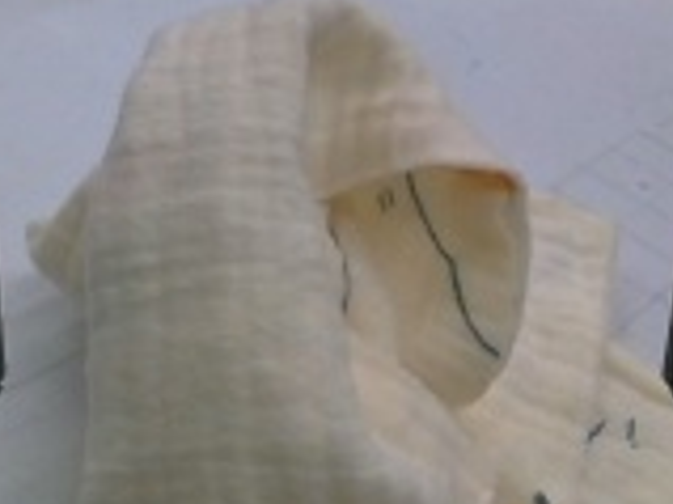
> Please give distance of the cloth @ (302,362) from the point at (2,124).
Close to 180mm.
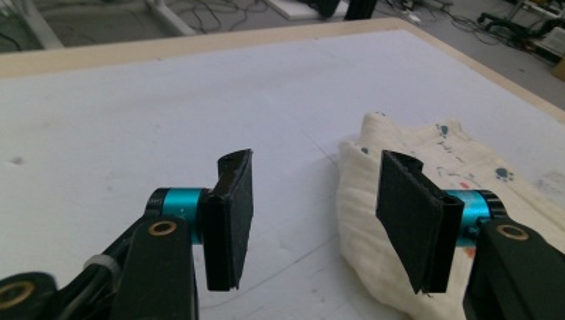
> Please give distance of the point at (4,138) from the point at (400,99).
Close to 340mm.
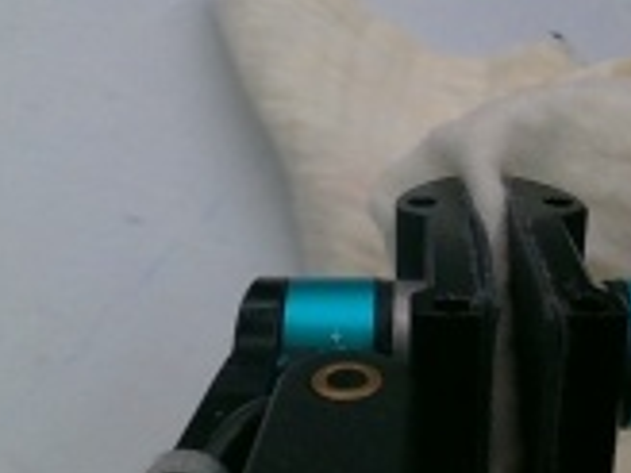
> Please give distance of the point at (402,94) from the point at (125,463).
Close to 109mm.
